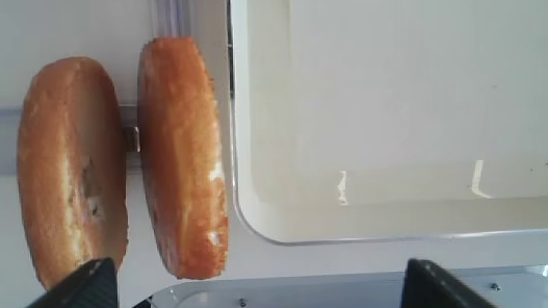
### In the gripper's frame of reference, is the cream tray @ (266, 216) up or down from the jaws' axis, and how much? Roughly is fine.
down by 2 in

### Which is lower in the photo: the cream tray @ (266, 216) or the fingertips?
the fingertips

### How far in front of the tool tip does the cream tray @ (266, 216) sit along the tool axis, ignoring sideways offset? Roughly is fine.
5 in

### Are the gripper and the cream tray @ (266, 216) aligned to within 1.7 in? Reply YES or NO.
NO

